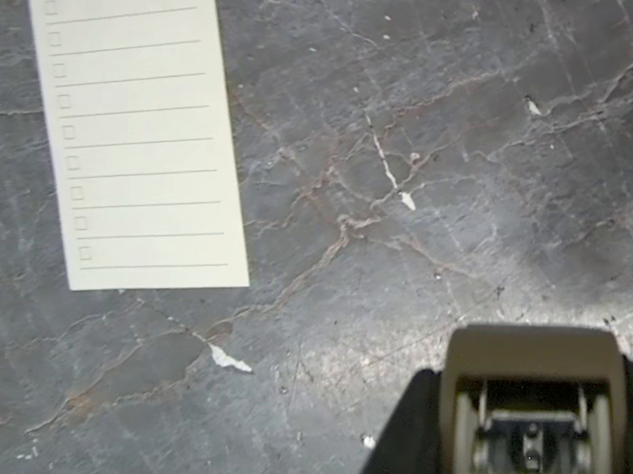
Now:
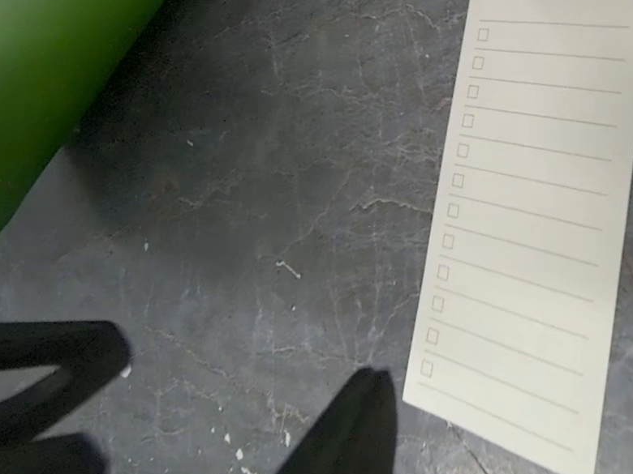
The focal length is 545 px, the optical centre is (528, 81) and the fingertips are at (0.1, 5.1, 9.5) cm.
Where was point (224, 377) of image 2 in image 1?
out of view
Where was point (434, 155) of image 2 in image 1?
[28, 53]
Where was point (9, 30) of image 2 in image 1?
out of view
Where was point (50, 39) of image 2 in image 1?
out of view
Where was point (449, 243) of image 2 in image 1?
[70, 133]
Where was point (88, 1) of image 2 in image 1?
out of view
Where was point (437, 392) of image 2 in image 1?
[101, 269]
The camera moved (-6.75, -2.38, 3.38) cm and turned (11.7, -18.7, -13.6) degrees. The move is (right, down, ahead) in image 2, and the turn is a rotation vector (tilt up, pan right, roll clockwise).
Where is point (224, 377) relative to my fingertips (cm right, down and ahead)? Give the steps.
Same point in image 1: out of view, so can't triangulate
Depth by eye ≈ 22.9 cm
Right of the camera ≈ -12.8 cm
Down from the camera ≈ 11.6 cm
Offset = (right, down, depth) − fingertips = (-12.8, 11.6, 22.9) − (0.1, 5.1, 9.5) = (-12.9, 6.5, 13.4) cm
Would closing now pinch that exact spot? no
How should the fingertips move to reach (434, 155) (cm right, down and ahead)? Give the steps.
Same point in image 1: (28, 53)
Lens distortion: small
With the camera's turn undone = (28, 53) rotated by (-11.7, 18.7, 13.6) degrees = (292, 84)
Parallax in x = 292 − 434 = -142 px
Pixels from centre = 292 − 528 = -236 px
Depth = (focal length × move right − pixels from centre × move ahead) ÷ parallax = (545 × (-6.75) − (-236) × 3.38) ÷ (-142) = (-3678.75 − (-797.68)) ÷ (-142) = -2881.07 ÷ (-142) = 20.3 cm
Right of the camera ≈ -3.5 cm
Down from the camera ≈ 2.6 cm
Offset = (right, down, depth) − fingertips = (-3.5, 2.6, 20.3) − (0.1, 5.1, 9.5) = (-3.6, -2.5, 10.8) cm
Would closing now pinch that exact spot? no
